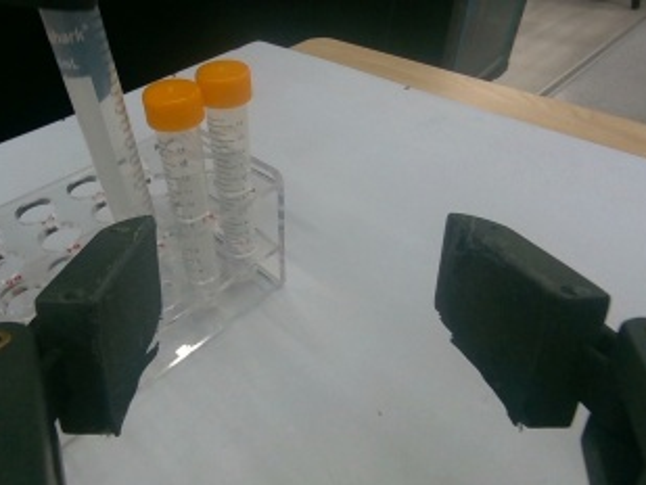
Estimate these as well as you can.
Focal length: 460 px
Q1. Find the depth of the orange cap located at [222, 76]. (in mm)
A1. 165 mm or so.

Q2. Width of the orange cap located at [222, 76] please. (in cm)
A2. Around 1.8 cm, I'd say.

